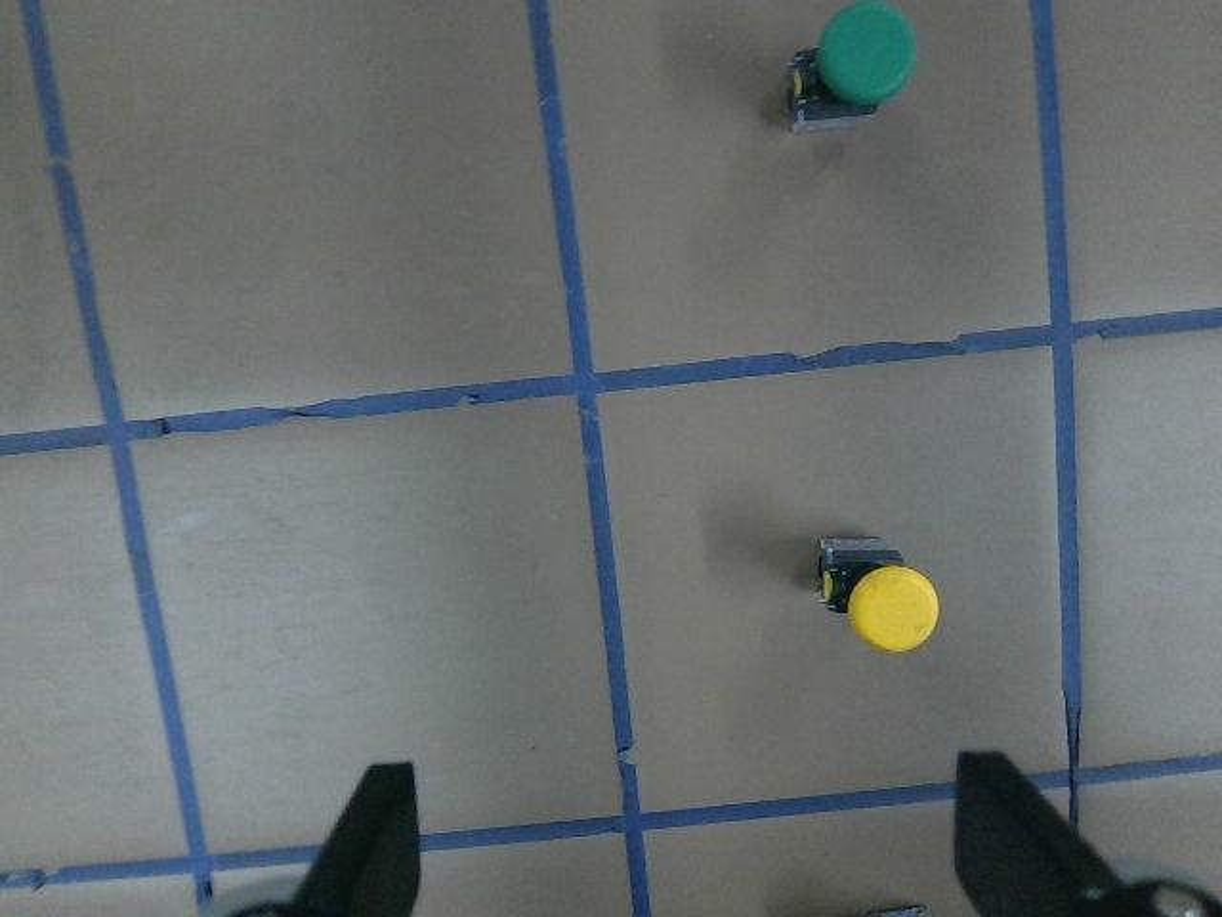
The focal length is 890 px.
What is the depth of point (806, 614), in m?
0.465
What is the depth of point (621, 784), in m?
0.480
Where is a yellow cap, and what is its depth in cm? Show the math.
Position in the image: (892, 602)
Opposite edges: (863, 577), (924, 638)
Span in pixels = √((924 − 863)² + (638 − 577)²) = 86 px
Real span ≈ 3.7 cm
Depth = focal length × real span ÷ span in pixels = 890 × 3.7 ÷ 86 = 38.3 cm
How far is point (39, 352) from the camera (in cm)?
44.2
